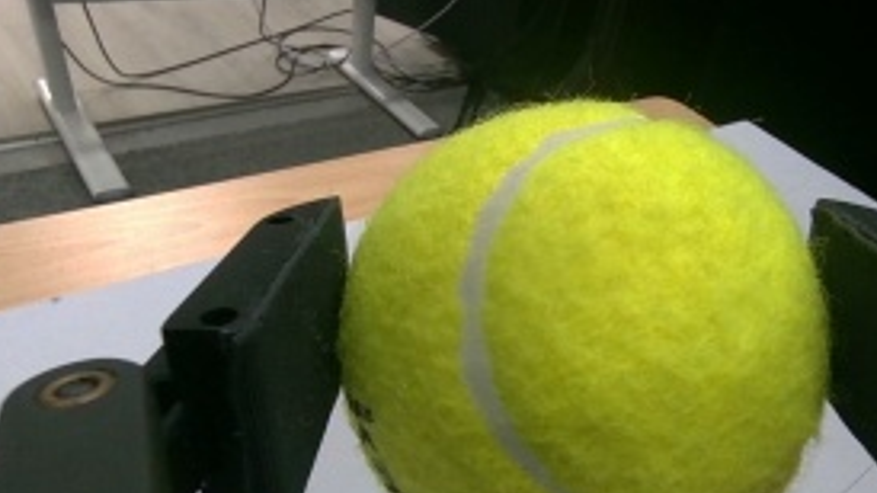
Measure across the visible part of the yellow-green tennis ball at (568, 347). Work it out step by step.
Real size ≈ 6.6 cm
Endpoints: (340, 347), (824, 347)
Size in the image = 824 - 340 = 484 px
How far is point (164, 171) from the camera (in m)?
1.623
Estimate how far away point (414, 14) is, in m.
2.159
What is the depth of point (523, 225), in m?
0.082
